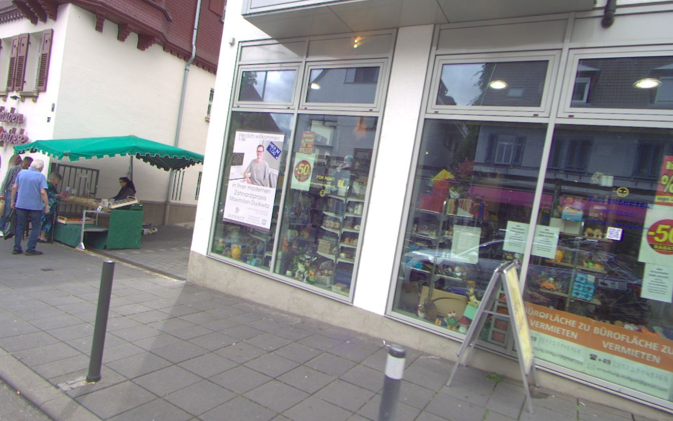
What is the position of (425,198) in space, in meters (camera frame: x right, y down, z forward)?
(1.04, -0.14, 4.45)

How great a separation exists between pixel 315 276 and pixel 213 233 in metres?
3.61

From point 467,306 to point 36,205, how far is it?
8.63 m

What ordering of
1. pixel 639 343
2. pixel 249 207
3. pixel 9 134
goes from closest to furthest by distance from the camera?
pixel 249 207 < pixel 639 343 < pixel 9 134

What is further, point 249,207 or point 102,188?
point 102,188

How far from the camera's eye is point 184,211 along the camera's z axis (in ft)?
42.6

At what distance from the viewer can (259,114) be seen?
5803 millimetres

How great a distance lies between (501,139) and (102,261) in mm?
7441

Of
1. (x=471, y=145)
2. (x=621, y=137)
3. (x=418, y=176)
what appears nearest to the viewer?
(x=621, y=137)

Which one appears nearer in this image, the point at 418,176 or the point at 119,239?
the point at 418,176

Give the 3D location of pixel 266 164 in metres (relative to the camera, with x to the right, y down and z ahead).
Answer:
(-1.05, -0.66, 5.73)

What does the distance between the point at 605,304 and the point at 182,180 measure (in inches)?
470

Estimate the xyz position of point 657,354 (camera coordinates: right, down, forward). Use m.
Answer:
(5.07, 2.18, 5.88)

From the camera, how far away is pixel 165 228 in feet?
39.6

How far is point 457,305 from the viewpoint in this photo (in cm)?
780

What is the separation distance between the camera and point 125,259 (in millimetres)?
8019

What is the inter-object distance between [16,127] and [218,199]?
8612 mm

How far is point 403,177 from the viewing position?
4.56m

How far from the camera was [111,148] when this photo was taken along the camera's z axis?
8219 mm

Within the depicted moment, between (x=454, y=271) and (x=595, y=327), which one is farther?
(x=454, y=271)

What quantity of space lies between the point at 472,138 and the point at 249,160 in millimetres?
3302

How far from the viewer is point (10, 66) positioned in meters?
11.3

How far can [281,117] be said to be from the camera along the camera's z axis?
226 inches
